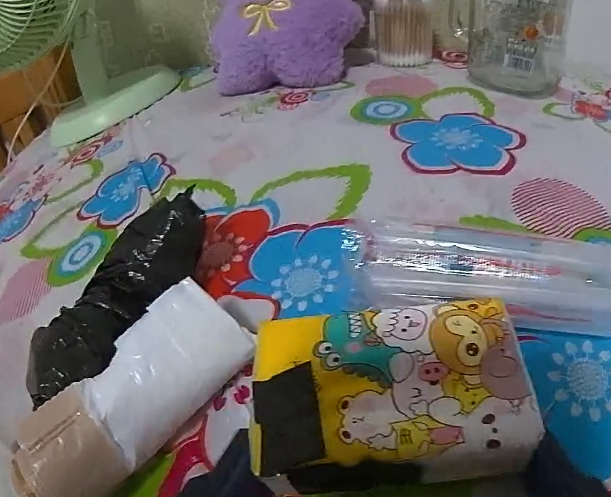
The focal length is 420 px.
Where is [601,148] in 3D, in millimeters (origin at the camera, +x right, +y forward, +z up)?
(188, 222, 76)

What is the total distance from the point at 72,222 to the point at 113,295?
14.8 cm

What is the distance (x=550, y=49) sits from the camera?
0.259 meters

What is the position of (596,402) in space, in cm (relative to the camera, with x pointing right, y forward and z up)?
(9.3, 10.5, -4.8)

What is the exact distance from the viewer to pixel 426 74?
344 millimetres

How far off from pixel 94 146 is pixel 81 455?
34.6cm

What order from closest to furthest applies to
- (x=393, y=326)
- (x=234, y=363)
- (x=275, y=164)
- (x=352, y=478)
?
(x=352, y=478) < (x=393, y=326) < (x=234, y=363) < (x=275, y=164)

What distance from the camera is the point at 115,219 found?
0.806 ft

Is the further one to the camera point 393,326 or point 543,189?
point 543,189

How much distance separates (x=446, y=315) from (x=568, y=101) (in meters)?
0.283

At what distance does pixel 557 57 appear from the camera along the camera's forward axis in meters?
0.267

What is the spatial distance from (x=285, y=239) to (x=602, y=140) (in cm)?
22.5

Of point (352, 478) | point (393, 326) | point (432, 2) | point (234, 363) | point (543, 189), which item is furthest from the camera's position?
point (432, 2)

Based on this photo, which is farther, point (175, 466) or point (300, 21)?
point (300, 21)

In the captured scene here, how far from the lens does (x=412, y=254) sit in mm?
140

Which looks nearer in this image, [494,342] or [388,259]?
[494,342]

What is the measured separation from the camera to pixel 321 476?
91mm

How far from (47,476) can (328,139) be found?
0.234 meters

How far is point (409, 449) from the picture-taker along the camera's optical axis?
86 mm

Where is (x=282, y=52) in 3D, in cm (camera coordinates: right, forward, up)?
(-2.6, 33.4, 16.9)

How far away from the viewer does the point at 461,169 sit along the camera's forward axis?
21.6 cm

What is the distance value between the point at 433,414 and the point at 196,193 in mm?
194

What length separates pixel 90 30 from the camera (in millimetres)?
390
